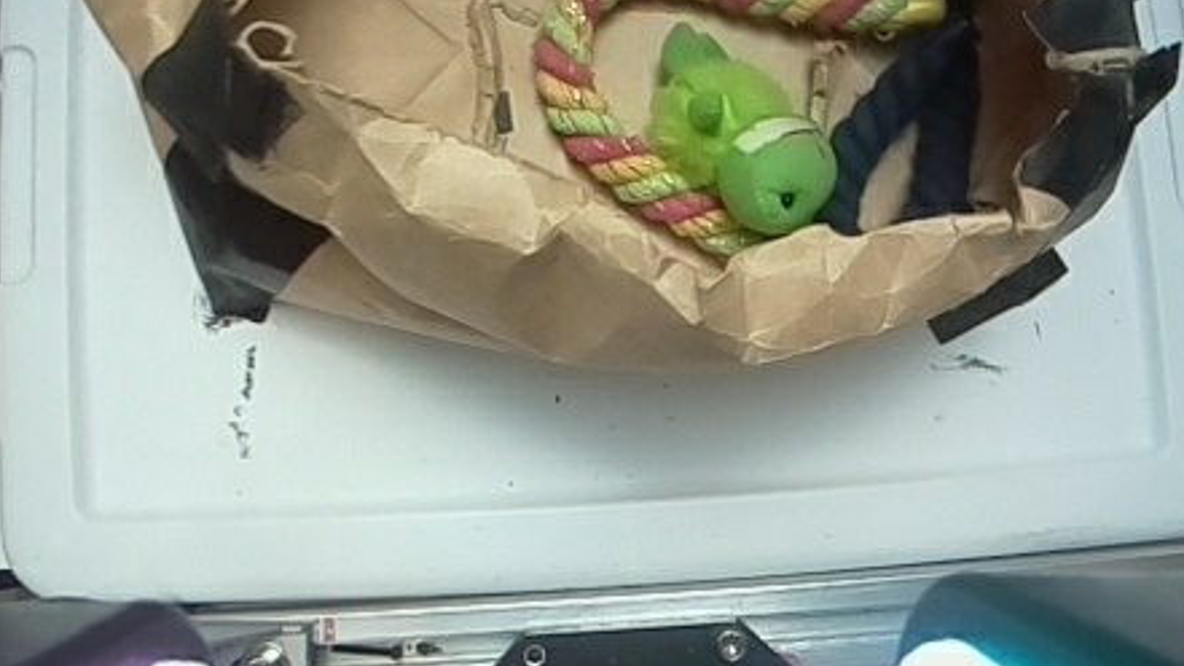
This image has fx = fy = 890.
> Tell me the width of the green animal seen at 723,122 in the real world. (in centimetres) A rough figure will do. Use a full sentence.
The green animal seen at 723,122 is approximately 4 cm in width.
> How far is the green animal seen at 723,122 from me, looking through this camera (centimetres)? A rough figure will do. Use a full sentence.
The z-distance from the camera to the green animal seen at 723,122 is 28 cm.
